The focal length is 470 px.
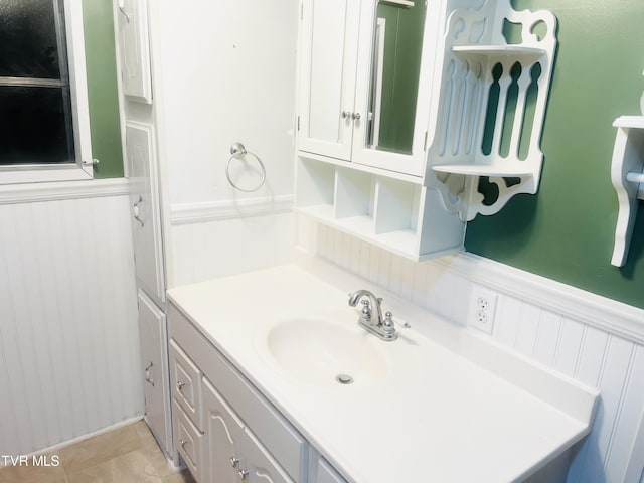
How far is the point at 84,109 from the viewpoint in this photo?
181cm

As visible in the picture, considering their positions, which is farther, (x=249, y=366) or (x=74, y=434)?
(x=74, y=434)

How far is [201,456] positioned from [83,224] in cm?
100

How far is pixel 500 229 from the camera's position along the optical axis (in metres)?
1.21

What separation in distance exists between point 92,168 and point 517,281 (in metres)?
1.60

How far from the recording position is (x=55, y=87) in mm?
1770

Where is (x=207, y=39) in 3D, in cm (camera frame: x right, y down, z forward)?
(-37, -65, 154)

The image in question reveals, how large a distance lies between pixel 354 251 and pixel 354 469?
862mm

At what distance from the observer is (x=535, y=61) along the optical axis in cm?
107

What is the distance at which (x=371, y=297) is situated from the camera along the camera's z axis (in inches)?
55.2

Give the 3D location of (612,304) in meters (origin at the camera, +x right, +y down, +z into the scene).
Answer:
(0.62, 0.13, 1.01)

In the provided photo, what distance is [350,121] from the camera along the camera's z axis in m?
1.31

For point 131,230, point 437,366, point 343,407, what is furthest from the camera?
point 131,230

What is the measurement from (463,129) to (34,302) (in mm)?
1709

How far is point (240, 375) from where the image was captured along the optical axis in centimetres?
129

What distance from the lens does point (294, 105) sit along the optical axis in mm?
1775

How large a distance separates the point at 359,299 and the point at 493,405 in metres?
0.47

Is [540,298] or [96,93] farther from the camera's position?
[96,93]

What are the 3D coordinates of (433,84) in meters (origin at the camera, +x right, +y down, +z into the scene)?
(0.25, -0.36, 1.08)

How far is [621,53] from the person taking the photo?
94 centimetres

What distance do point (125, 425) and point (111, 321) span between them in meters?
0.54

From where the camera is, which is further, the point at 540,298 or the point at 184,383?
the point at 184,383

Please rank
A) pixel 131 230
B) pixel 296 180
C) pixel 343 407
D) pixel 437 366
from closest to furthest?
1. pixel 343 407
2. pixel 437 366
3. pixel 296 180
4. pixel 131 230
